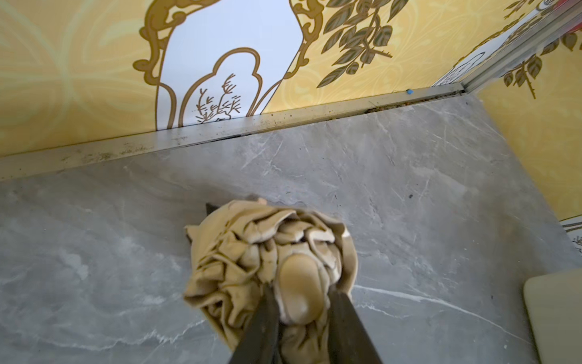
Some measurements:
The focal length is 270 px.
Q: Estimate how far from the lens the spot at (x=564, y=204) is. Give it in centimetres.
A: 59.3
Q: distance camera the spot at (x=140, y=179)
Give it in centimetres.
A: 23.2
Q: Is the camera closer to the spot at (x=563, y=52) than to the spot at (x=48, y=309)?
A: no
Q: Which lies at a shorter distance from the camera: the spot at (x=490, y=82) or the spot at (x=335, y=40)?
A: spot at (x=335, y=40)
Q: How far does the camera sit from the spot at (x=289, y=70) (centimetres)?
A: 27.8
Q: Between the spot at (x=335, y=40) and the spot at (x=490, y=82), what's the distance (centimetres)?
A: 58.6
Q: Next, the distance between the spot at (x=140, y=179) and the spot at (x=563, y=52). Give it in centimetres.
A: 80.1
